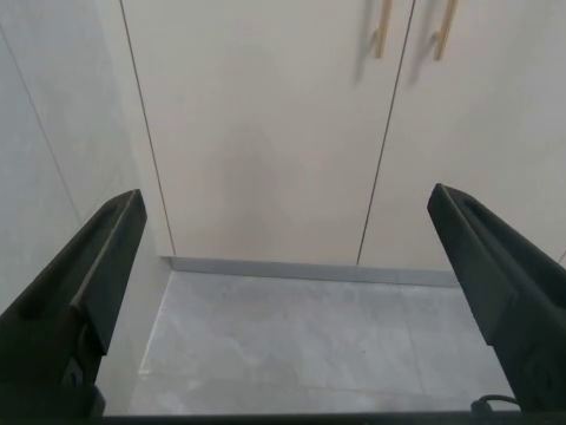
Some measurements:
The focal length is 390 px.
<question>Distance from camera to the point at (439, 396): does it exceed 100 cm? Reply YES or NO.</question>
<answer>NO</answer>
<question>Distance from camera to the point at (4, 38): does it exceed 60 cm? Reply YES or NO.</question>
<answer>NO</answer>
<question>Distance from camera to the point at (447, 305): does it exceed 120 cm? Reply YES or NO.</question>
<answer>NO</answer>
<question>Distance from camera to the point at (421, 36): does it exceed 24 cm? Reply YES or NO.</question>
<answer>YES</answer>
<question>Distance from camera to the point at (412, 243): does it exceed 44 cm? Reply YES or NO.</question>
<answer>YES</answer>
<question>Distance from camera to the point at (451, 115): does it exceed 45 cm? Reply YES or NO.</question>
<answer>YES</answer>
